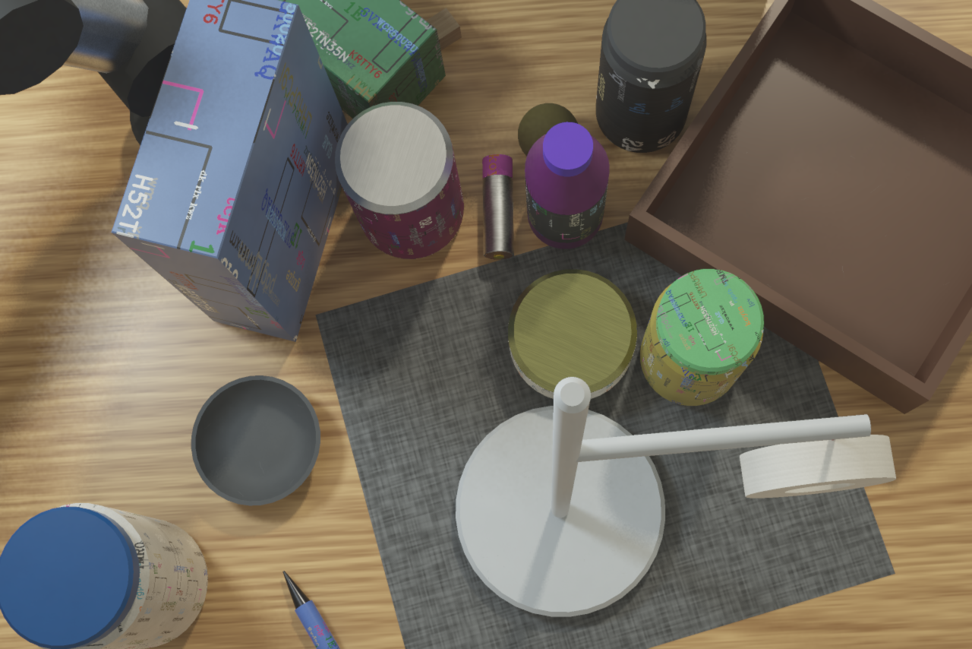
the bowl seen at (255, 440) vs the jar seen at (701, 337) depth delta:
0.114 metres
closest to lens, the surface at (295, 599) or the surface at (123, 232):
The surface at (123, 232)
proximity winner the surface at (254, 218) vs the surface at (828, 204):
The surface at (254, 218)
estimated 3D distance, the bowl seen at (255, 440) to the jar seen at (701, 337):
0.312 metres
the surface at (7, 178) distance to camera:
0.909 metres
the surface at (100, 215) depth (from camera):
0.899 metres
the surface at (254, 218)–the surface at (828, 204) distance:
0.401 metres
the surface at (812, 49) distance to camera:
0.897 metres
